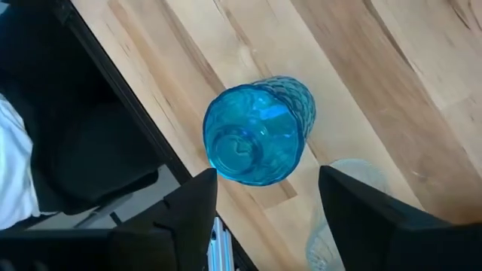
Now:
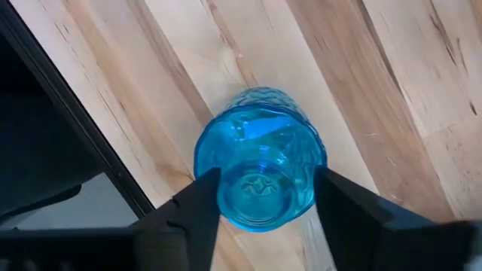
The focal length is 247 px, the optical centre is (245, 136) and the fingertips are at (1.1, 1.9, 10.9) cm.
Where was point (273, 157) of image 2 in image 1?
[257, 129]
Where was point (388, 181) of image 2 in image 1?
[406, 156]
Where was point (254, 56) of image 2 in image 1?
[265, 49]
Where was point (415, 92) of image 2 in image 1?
[425, 64]
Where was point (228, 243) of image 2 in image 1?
[258, 215]
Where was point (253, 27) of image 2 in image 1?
[262, 24]
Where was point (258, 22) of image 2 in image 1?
[266, 19]
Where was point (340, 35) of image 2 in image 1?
[341, 19]
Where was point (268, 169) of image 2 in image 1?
[247, 136]
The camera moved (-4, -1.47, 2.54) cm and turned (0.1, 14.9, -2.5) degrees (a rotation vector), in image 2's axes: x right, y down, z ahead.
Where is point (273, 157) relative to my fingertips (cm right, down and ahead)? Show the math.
Match in image 1: (257, 129)
Lens distortion: small
Without the rotation = (257, 129) rotated by (-0.1, -14.9, 2.5) degrees = (192, 128)
Shift in x = 192 - 273 = -81 px
Pixels from centre = 192 - 245 = -53 px
Depth = (focal length · move right - pixels from centre · move ahead) / shift = (247 · (-4) - (-53) · 2.54) / (-81) = (-988 - (-134.62)) / (-81) = -853.38 / (-81) = 10.5 cm
Right of the camera = (x - centre x) · depth / focal length = (273 - 245) · 10.5 / 247 = 1.2 cm
Down from the camera = (y - centre y) · depth / focal length = (157 - 136) · 10.5 / 247 = 0.9 cm
Offset = (right, down, depth) - fingertips = (1.2, 0.9, 10.5) - (1.1, 1.9, 10.9) = (0.1, -1.0, -0.4) cm
Would the fingertips close on that exact spot? maybe
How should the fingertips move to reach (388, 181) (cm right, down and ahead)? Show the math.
Match in image 1: (406, 156)
Lens distortion: small
Without the rotation = (406, 156) rotated by (-0.1, -14.9, 2.5) degrees = (325, 159)
Shift in x = 325 - 388 = -63 px
Pixels from centre = 325 - 245 = 80 px
Depth = (focal length · move right - pixels from centre · move ahead) / shift = (247 · (-4) - 80 · 2.54) / (-63) = (-988 - 203.2) / (-63) = -1191.2 / (-63) = 18.9 cm
Right of the camera = (x - centre x) · depth / focal length = (388 - 245) · 18.9 / 247 = 10.9 cm
Down from the camera = (y - centre y) · depth / focal length = (181 - 136) · 18.9 / 247 = 3.4 cm
Offset = (right, down, depth) - fingertips = (10.9, 3.4, 18.9) - (1.1, 1.9, 10.9) = (9.8, 1.5, 8.0) cm
Would the fingertips close on that exact spot? no
